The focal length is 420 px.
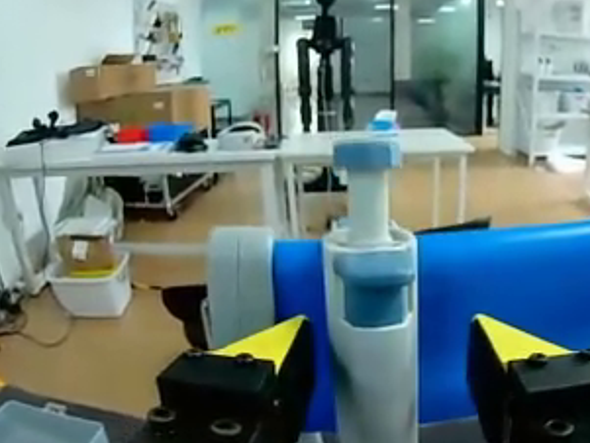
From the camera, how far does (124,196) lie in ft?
9.836

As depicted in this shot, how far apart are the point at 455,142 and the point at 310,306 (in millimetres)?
1745

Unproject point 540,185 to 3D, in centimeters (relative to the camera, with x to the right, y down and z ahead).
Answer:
(214.4, -28.1, 321.2)

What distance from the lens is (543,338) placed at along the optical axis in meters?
0.126

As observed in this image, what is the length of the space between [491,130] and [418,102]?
114.2 cm

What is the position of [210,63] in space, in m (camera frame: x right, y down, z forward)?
(-1.271, -2.168, 5.547)

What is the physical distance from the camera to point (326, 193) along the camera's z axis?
11.110 feet

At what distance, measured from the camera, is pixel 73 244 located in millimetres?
1814

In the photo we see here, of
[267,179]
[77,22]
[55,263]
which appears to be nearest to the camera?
[267,179]

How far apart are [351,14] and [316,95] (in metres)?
2.859

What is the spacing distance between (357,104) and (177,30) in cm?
263.0

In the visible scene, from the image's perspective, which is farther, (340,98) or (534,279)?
(340,98)

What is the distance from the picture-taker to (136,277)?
7.441 ft

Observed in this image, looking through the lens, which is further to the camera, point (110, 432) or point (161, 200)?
point (161, 200)

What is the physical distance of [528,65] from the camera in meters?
3.758

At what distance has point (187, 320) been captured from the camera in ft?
3.457

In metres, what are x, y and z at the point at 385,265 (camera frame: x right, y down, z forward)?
(0.021, 0.011, 0.098)

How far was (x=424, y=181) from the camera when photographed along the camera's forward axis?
3.657 meters

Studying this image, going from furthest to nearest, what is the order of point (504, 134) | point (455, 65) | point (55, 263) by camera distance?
point (455, 65)
point (504, 134)
point (55, 263)

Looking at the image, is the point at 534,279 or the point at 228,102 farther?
the point at 228,102

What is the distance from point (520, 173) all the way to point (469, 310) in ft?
13.358

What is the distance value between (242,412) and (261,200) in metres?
3.354

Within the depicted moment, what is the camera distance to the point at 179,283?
7.195 feet
